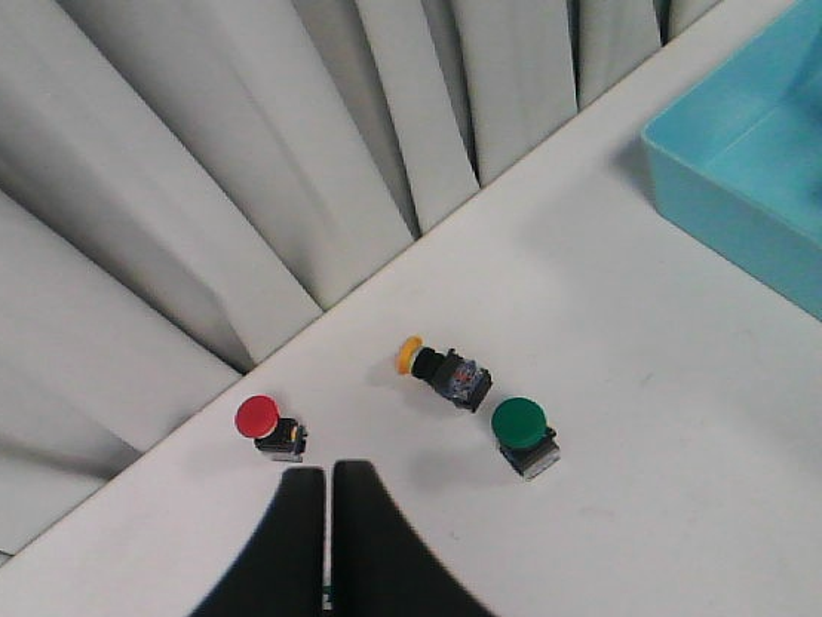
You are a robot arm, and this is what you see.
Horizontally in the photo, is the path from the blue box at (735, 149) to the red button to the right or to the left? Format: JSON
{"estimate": "left"}
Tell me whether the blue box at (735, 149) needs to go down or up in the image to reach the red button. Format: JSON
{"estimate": "down"}
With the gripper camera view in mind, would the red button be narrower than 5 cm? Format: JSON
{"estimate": true}
